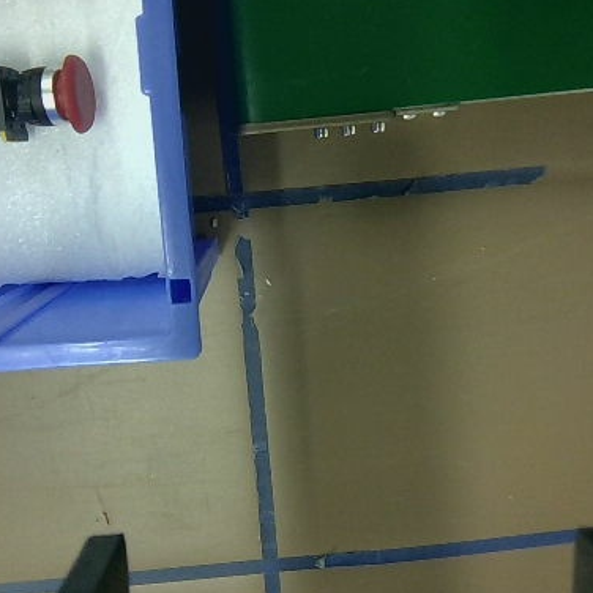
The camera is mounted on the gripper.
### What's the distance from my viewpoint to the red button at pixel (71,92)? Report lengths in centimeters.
approx. 36.2 cm

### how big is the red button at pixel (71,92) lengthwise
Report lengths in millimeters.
approx. 36 mm

